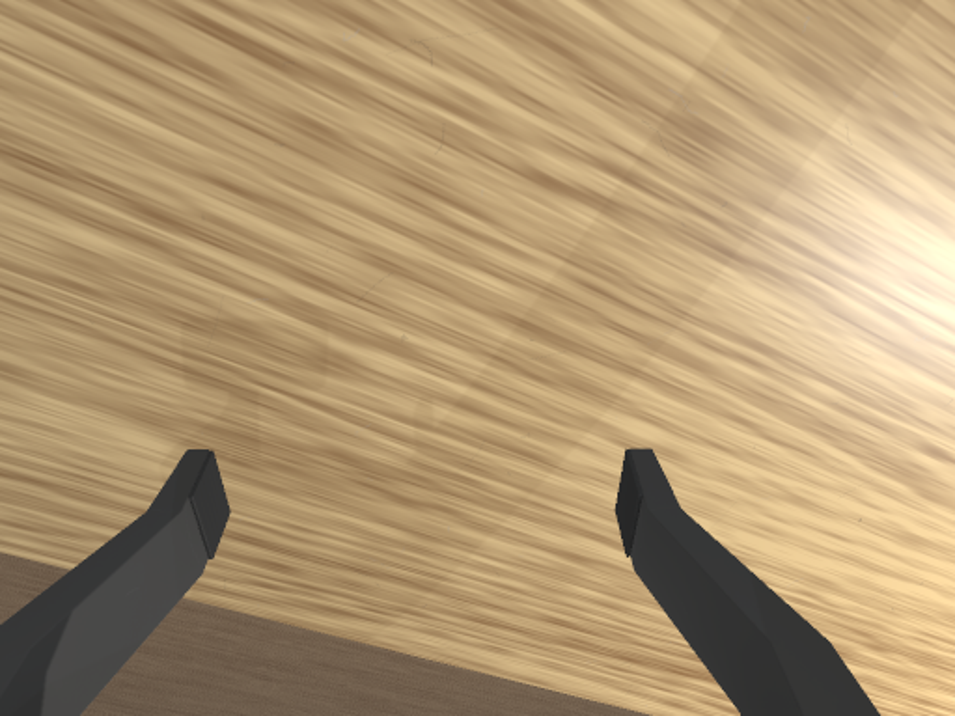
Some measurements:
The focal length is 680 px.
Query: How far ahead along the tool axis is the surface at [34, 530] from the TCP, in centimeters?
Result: 19.4 cm
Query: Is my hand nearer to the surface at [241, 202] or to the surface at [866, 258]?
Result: The surface at [241, 202]
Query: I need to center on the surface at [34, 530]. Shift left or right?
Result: Left
